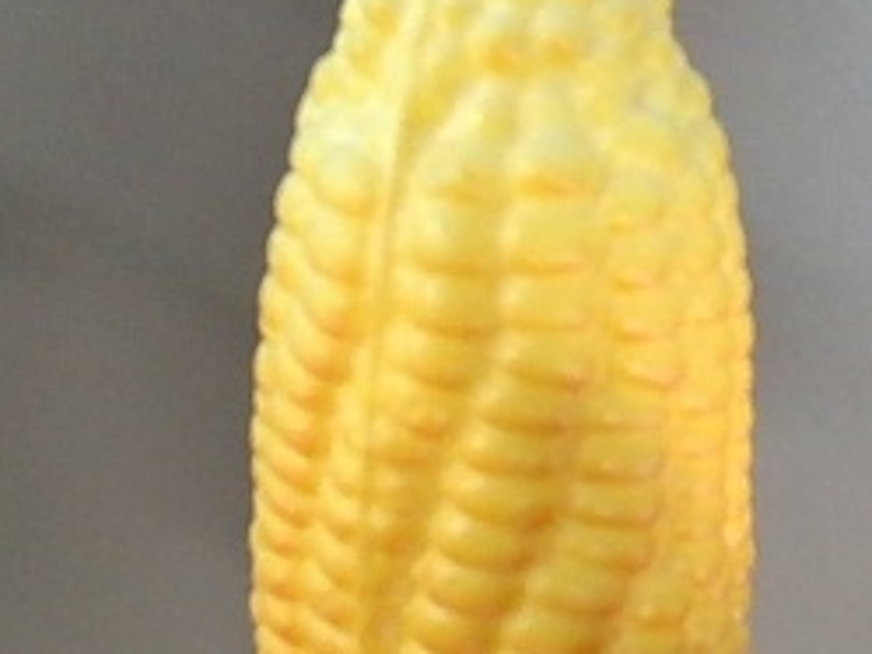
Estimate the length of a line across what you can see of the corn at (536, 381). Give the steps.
True span ≈ 4.0 cm
Endpoints: (257, 381), (747, 381)
Apparent span = 747 - 257 = 490 px
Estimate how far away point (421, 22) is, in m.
0.104
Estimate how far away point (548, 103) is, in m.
0.102
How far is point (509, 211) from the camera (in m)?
0.100
